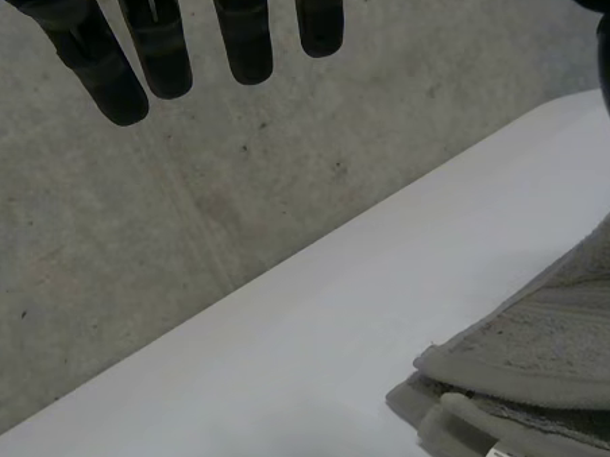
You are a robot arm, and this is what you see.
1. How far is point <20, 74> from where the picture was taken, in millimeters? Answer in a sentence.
The range from the camera to point <20, 74> is 564mm.
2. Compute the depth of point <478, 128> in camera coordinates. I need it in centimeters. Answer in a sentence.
Relative to the camera, point <478, 128> sits at a depth of 84.8cm.
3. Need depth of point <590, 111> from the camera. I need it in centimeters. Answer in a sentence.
Along the camera's viewing axis, point <590, 111> is 74.2cm out.
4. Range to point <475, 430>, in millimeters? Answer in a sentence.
Point <475, 430> appears at a camera distance of 242mm.
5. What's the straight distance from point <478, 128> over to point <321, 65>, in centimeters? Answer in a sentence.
As the crow flies, point <478, 128> to point <321, 65> is 29.4cm.
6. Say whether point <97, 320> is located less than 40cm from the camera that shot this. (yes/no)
no
